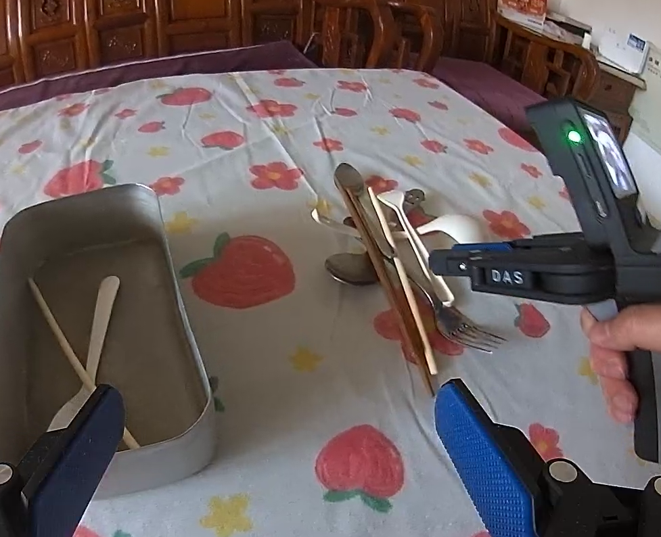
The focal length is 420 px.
Q1. Need the closer of the point at column 324, row 428 and the point at column 496, row 205 to the camera. Answer in a sentence.
A1. The point at column 324, row 428 is closer.

Q2. How far away from the viewer does the point at column 227, row 530 sit? Answer in centimeters. Answer in a sentence.
A2. The point at column 227, row 530 sits about 17.5 cm away.

Q3. Check whether the distance from the camera to the point at column 492, row 359 exceeds 60 cm. Answer yes or no.
A3. no

Q4. Now find how far the point at column 99, row 333 is from the point at column 227, row 530. Answer in centimeters. Tell me briefly.
A4. ~15.0 cm

Q5. i need the depth for the point at column 99, row 333
Answer in centimeters. Tell me briefly.
A5. Around 23.9 cm.

Q6. The point at column 404, row 7 vs the point at column 291, row 384, which is nearer the lens? Tell me briefly.
A6. the point at column 291, row 384

